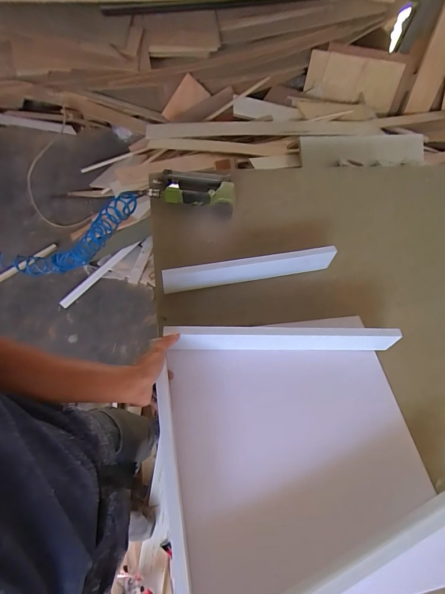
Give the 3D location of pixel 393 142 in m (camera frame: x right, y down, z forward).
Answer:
(0.702, -0.631, 1.337)

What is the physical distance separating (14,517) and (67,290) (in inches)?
56.43

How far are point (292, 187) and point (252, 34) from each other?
132.5 cm

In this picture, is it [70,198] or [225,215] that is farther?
[70,198]

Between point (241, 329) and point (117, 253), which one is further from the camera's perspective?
point (117, 253)

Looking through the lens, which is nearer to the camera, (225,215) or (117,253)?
(225,215)

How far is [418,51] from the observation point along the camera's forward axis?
65.86 inches

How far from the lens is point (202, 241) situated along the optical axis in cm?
86.6

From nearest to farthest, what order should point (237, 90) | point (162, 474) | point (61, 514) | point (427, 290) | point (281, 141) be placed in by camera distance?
point (61, 514), point (427, 290), point (162, 474), point (281, 141), point (237, 90)

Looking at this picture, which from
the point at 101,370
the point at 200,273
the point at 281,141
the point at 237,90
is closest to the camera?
the point at 101,370

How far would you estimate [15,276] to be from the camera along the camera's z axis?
5.119 ft

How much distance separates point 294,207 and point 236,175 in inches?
7.96

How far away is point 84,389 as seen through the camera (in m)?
0.479

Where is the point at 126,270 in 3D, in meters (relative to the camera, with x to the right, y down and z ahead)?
(-0.495, -0.133, 1.675)

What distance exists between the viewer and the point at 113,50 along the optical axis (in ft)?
5.410

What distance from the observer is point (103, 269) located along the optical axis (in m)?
1.662

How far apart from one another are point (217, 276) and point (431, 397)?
53.7 cm

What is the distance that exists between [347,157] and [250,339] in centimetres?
105.7

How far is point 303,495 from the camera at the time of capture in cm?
58.9

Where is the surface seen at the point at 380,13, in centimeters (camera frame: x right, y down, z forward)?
(75.5, -134.9, 155.4)

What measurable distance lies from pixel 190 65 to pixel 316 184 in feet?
4.328

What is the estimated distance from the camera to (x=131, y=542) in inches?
42.11

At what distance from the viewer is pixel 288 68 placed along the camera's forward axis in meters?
1.836
